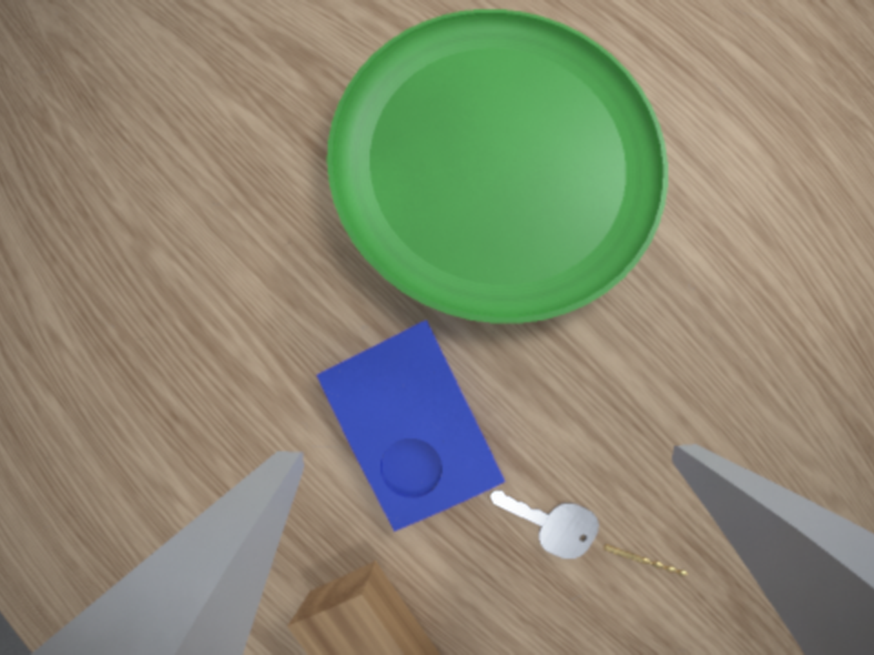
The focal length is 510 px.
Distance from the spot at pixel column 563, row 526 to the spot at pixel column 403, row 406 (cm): 9.6
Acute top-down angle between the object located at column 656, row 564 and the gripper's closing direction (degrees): 23
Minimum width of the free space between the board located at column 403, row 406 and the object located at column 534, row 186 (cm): 0.7
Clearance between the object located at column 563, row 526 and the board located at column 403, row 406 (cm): 0.4
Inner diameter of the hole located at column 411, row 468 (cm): 2.8
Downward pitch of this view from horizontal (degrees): 86
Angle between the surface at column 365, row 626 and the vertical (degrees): 90
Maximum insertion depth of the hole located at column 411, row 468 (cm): 0.6
